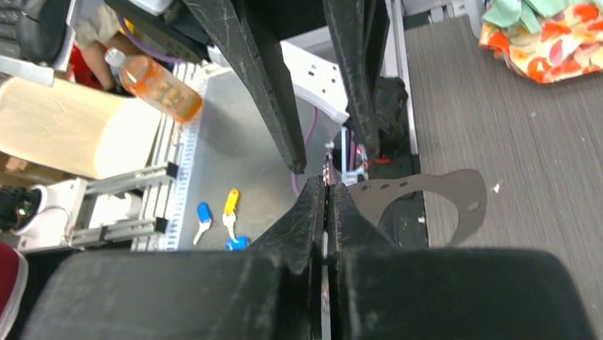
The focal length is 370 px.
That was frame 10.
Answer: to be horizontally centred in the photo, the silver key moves right.
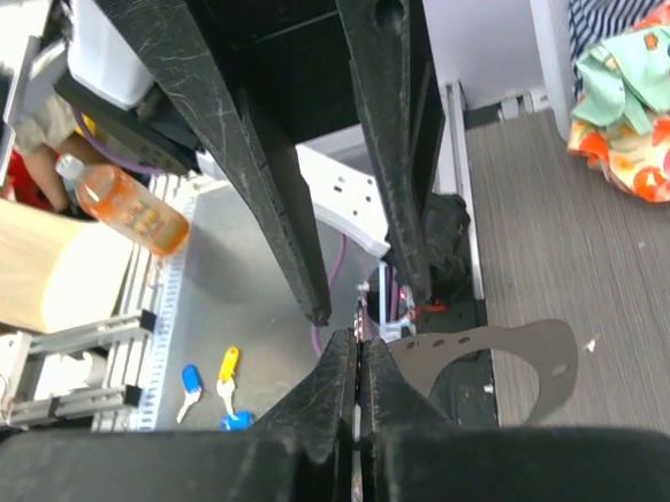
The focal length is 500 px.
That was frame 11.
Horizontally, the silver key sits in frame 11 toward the left.
